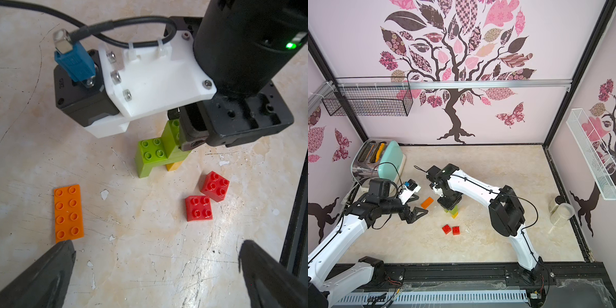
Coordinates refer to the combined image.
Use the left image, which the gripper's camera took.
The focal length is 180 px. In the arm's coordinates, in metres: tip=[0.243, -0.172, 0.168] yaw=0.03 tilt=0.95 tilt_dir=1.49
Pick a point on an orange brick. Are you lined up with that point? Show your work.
Orange brick: at (68, 212)
Going straight down, the gripper lands at: (134, 248)
Offset right in the image: about -0.088 m
Offset up in the image: about 0.039 m
Image right, in the arm's axes = (cos(yaw), sin(yaw)) = (cos(0.03), sin(0.03)) = (1.000, 0.030)
Image up, in the arm's axes = (-sin(yaw), cos(yaw)) = (-0.030, 1.000)
Move = offset right * image right + offset up * image up = -0.088 * (1.000, 0.030) + 0.039 * (-0.030, 1.000) = (-0.089, 0.036) m
New position = tip + move = (0.243, -0.172) + (-0.089, 0.036) = (0.154, -0.136) m
Distance to move = sqrt((-0.089)^2 + 0.036^2) = 0.096 m
Lined up (within 0.02 m)? 0.096 >= 0.02, so no
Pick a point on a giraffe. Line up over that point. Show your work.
Giraffe: at (150, 153)
Going straight down, the gripper lands at: (134, 248)
Offset right in the image: about 0.012 m
Offset up in the image: about 0.103 m
Image right, in the arm's axes = (cos(yaw), sin(yaw)) = (cos(0.03), sin(0.03)) = (1.000, 0.030)
Image up, in the arm's axes = (-sin(yaw), cos(yaw)) = (-0.030, 1.000)
Move = offset right * image right + offset up * image up = 0.012 * (1.000, 0.030) + 0.103 * (-0.030, 1.000) = (0.009, 0.103) m
New position = tip + move = (0.243, -0.172) + (0.009, 0.103) = (0.252, -0.069) m
Distance to move = sqrt(0.009^2 + 0.103^2) = 0.103 m
Lined up to begin with (within 0.02 m)? 0.103 >= 0.02, so no
